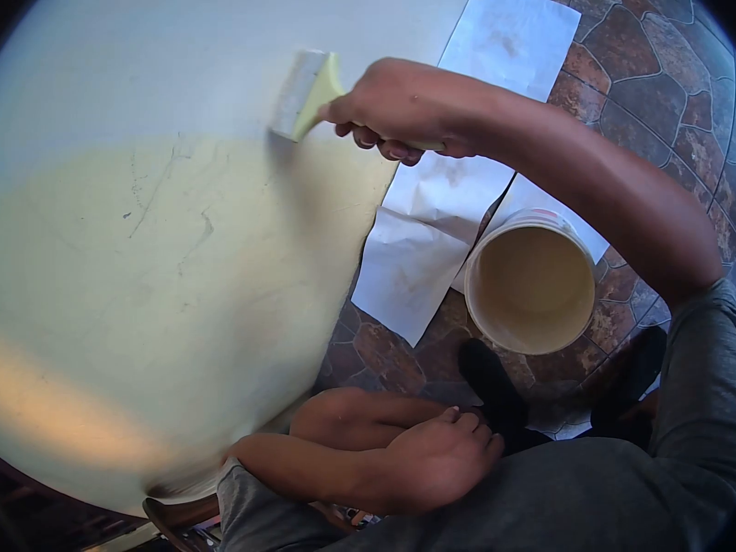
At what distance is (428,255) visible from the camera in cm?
56.7

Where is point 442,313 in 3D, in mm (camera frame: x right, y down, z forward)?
(165, 82, 610)

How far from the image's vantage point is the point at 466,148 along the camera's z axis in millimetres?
163

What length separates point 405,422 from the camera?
32.3cm

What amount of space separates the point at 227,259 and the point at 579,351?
650 millimetres

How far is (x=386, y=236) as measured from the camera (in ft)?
1.977

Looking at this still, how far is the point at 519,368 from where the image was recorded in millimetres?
530

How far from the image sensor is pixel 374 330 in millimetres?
748

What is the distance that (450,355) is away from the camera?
24.69 inches

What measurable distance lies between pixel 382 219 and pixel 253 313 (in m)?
0.330

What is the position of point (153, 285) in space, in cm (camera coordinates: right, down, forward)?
(-26.2, 1.1, 27.2)

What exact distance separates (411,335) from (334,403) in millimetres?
362

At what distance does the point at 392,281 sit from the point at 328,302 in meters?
0.173

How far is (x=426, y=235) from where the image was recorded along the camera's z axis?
55.4cm

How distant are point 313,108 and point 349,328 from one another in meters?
0.662

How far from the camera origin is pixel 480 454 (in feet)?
0.665

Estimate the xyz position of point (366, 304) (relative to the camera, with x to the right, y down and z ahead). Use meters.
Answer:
(-0.005, 0.073, 0.727)
